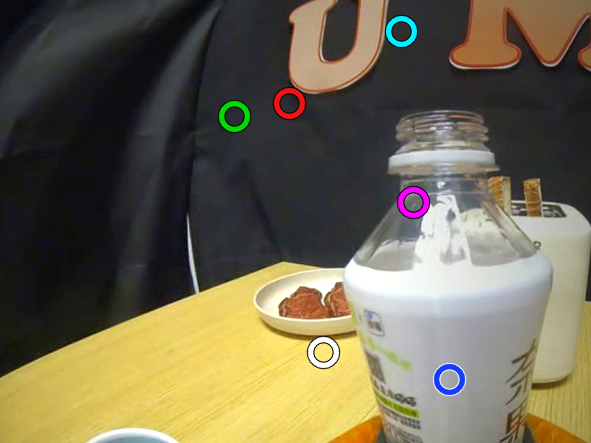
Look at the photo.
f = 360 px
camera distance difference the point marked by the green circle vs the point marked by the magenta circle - 31.5 inches
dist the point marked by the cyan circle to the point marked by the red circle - 11.5 inches
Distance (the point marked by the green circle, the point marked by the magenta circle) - 34.5 inches
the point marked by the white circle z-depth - 14.9 inches
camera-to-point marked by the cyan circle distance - 21.0 inches
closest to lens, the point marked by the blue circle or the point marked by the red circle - the point marked by the blue circle
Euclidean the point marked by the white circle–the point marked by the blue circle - 13.0 inches
